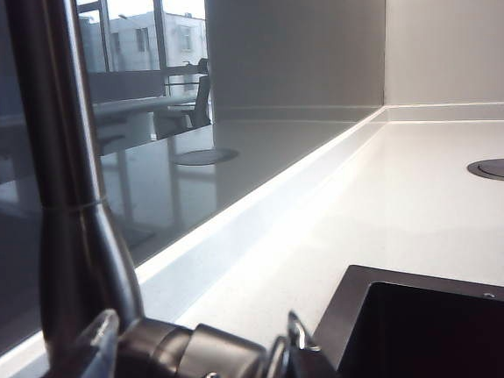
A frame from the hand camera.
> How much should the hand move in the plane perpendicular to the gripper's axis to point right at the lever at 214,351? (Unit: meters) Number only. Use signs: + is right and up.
(+0.001, -0.045)
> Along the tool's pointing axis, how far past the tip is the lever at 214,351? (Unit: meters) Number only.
0.027
